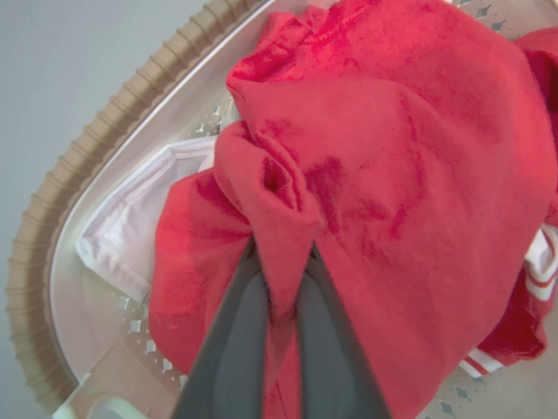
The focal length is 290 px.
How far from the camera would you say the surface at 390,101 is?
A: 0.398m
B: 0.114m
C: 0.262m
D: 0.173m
B
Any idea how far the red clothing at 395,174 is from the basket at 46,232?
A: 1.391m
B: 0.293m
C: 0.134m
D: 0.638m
C
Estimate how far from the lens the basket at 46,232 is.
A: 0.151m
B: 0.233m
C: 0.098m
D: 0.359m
C
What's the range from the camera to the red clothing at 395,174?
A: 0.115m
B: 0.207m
A
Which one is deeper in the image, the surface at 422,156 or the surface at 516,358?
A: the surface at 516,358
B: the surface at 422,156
A
